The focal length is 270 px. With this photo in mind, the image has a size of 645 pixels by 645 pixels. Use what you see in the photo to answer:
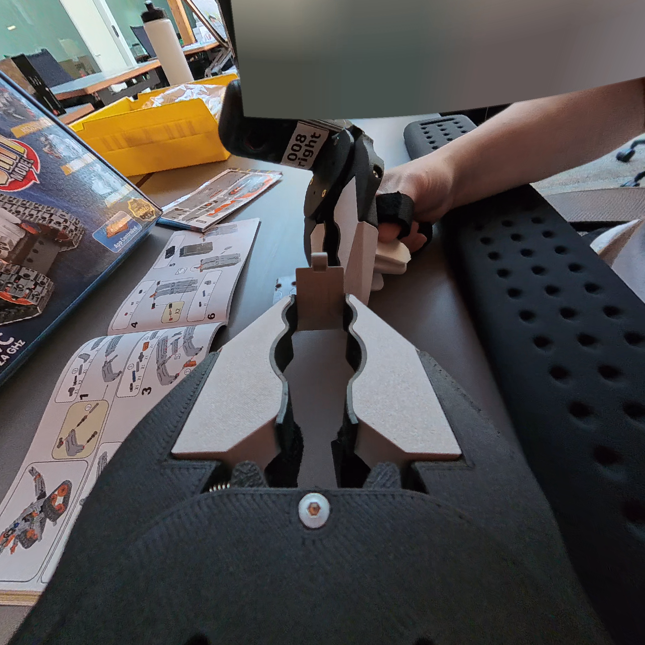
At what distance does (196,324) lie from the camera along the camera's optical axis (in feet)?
0.820

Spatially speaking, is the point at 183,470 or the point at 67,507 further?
the point at 67,507

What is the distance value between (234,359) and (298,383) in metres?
0.112

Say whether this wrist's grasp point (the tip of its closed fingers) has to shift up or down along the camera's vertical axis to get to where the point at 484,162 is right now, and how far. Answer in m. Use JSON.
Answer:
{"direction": "up", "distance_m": 0.128}

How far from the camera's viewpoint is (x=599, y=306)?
0.173 m

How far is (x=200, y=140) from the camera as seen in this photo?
511 mm

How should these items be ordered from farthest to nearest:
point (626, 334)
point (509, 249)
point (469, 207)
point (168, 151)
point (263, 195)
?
1. point (168, 151)
2. point (263, 195)
3. point (469, 207)
4. point (509, 249)
5. point (626, 334)

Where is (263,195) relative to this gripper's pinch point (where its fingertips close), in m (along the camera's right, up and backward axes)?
(-0.090, 0.179, -0.259)

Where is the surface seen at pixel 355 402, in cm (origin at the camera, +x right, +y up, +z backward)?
(0.9, -2.2, -7.6)

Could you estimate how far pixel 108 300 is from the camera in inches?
11.93

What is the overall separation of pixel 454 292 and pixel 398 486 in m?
0.205

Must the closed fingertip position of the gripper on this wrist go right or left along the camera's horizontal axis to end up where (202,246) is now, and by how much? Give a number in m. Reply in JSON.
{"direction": "left", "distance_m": 0.151}

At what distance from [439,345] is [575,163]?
0.794ft

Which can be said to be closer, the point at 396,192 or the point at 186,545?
the point at 186,545

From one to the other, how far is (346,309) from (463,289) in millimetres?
147

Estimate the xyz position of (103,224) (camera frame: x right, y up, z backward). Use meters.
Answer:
(-0.243, 0.108, -0.299)

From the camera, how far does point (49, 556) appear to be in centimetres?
15.3

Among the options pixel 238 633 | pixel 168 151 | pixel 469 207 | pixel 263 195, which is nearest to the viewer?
pixel 238 633

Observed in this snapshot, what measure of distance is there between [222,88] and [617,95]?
65.1cm

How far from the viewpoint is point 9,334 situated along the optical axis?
8.83 inches

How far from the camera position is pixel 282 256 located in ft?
0.995

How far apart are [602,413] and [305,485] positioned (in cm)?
15.9

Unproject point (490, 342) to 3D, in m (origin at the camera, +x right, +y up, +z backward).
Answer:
(0.114, -0.014, -0.183)

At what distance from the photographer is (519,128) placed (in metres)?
0.236

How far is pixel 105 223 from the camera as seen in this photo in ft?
0.991

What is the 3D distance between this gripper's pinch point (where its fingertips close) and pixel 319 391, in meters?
0.074
